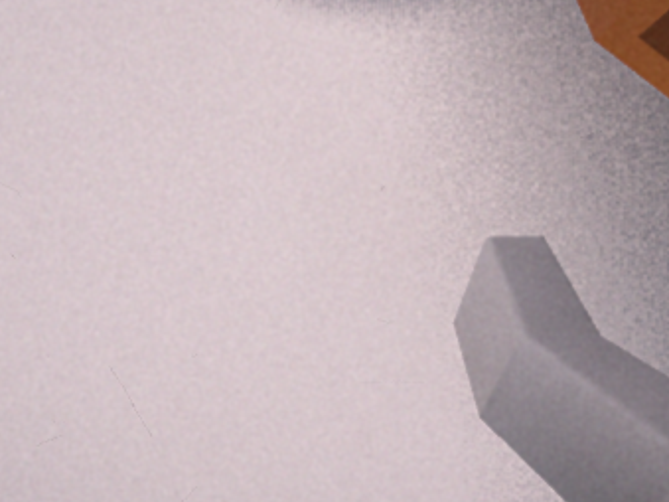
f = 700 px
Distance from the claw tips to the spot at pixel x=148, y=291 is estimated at 7 inches.
